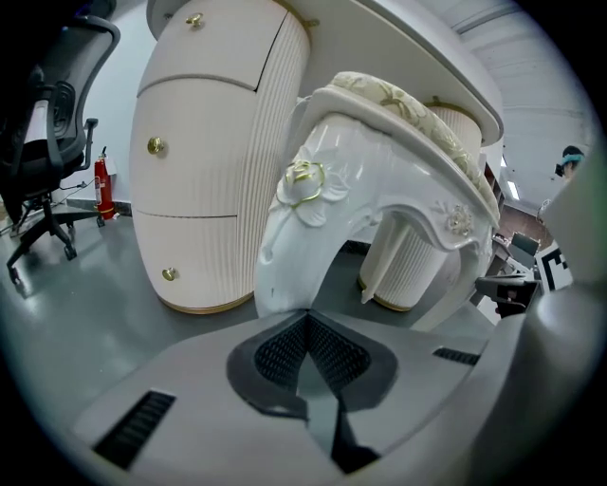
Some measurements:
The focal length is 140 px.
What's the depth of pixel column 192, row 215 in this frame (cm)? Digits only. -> 21.7
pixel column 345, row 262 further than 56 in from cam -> No
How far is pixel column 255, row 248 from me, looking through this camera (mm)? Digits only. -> 338
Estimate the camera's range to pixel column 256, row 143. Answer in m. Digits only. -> 0.230
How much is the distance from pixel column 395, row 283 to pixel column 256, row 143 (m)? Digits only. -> 0.596
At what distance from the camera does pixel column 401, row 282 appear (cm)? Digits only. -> 46.3
